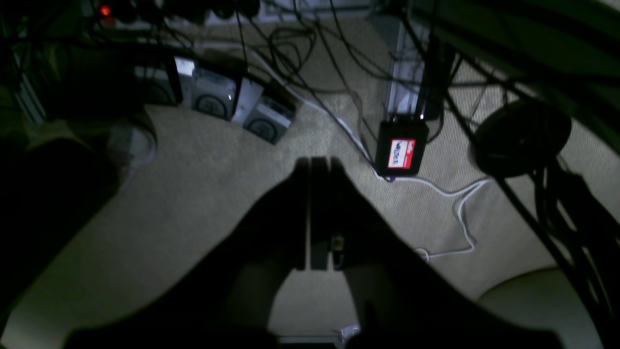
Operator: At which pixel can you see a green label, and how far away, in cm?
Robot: I can't spot any green label.
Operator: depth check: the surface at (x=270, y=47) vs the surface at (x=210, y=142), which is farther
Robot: the surface at (x=210, y=142)
